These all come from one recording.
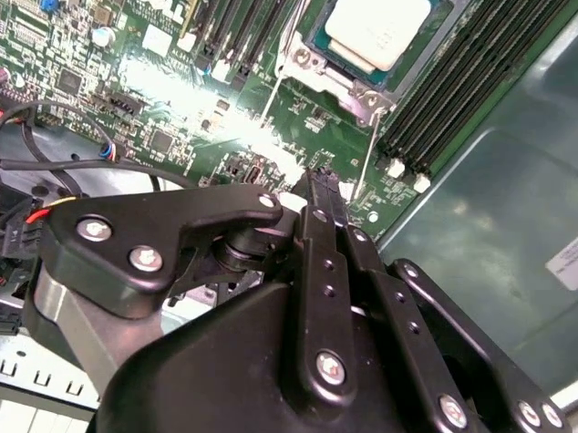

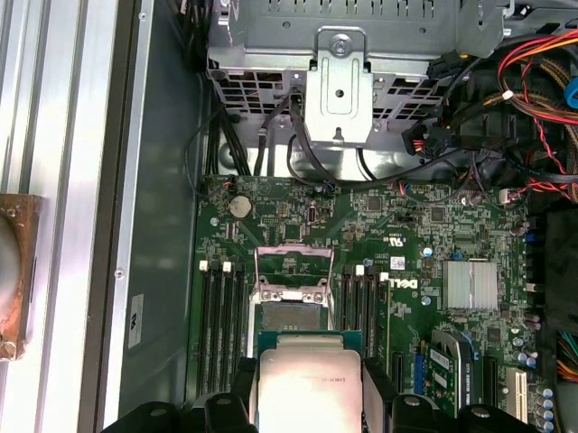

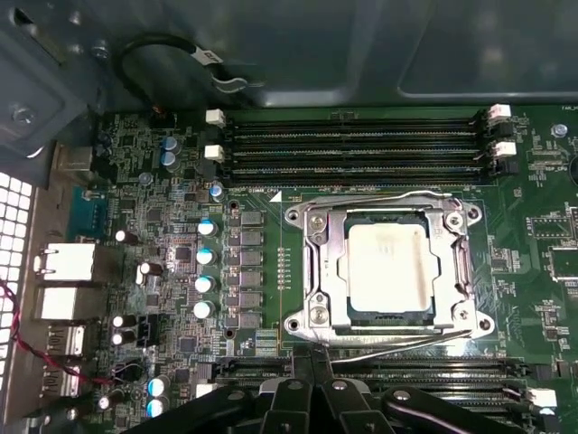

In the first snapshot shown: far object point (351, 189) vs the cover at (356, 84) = point (351, 189)
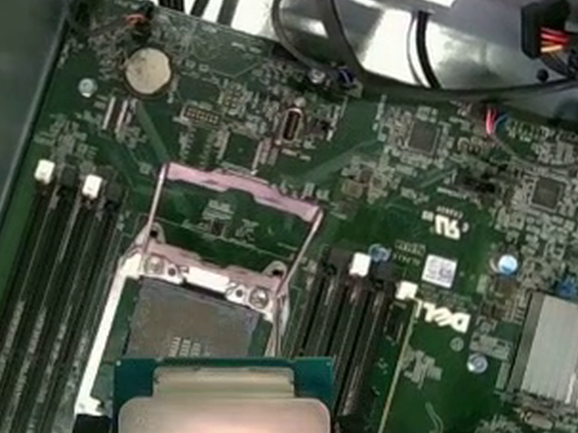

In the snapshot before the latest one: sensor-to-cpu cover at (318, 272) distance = 179 mm
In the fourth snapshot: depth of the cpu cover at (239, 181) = 329 mm
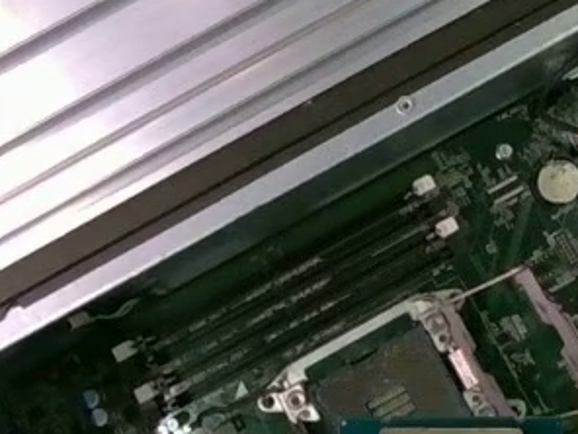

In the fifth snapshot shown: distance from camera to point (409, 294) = 342 mm
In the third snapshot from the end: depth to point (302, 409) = 95 mm
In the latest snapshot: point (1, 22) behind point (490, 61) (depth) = 211 mm
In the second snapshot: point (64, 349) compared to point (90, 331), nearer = point (90, 331)
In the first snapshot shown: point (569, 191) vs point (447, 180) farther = point (447, 180)
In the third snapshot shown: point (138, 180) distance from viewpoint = 198 mm
